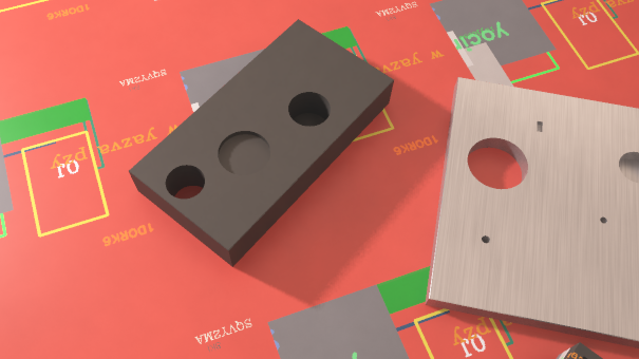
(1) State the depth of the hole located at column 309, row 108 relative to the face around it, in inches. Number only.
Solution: 1
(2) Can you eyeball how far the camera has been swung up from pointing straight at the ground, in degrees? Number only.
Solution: 31
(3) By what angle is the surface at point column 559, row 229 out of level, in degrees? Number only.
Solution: 0
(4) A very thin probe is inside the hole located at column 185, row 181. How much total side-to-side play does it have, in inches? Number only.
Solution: 1
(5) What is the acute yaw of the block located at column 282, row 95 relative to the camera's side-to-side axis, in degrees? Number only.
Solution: 51
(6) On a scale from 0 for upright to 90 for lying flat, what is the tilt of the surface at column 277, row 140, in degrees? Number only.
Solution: 90
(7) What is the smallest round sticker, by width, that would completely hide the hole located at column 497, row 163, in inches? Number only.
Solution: 2
